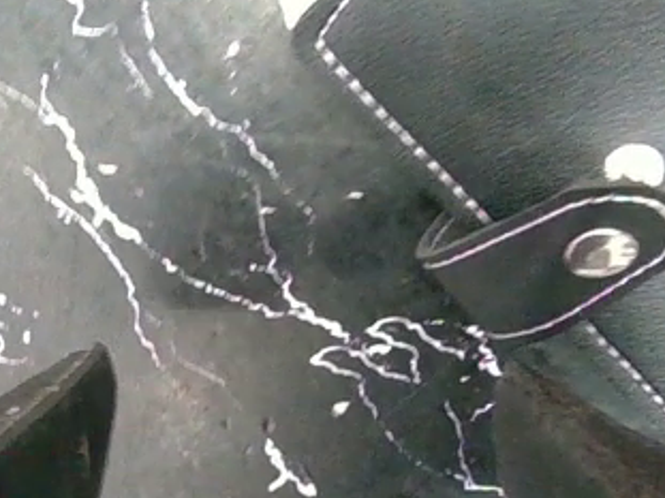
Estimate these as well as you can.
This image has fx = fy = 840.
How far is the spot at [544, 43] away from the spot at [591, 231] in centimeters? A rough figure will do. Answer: ~3 centimeters
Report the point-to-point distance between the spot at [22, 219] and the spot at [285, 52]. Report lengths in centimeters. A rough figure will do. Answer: ~6 centimeters
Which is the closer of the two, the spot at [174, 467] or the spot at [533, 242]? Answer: the spot at [533, 242]
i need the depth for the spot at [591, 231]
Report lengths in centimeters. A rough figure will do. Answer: ~13 centimeters
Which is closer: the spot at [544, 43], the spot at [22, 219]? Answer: the spot at [544, 43]
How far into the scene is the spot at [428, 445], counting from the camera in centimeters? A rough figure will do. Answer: ~17 centimeters
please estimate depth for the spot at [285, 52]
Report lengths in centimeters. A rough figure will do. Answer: ~15 centimeters
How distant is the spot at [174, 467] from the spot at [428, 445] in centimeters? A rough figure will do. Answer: ~5 centimeters
